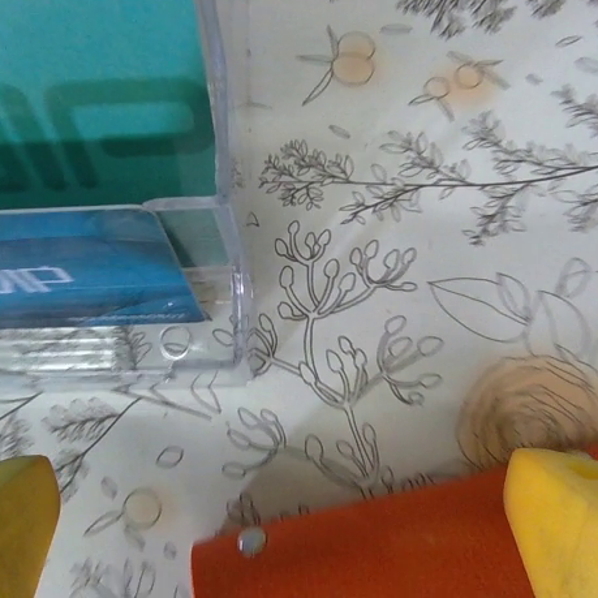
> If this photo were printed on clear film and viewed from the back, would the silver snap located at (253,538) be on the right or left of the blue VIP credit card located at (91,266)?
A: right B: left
B
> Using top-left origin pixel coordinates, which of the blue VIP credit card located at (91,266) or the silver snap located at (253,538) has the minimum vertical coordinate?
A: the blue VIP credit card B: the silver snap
A
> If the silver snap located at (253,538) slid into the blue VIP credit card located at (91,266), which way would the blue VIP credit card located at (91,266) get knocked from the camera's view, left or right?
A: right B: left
B
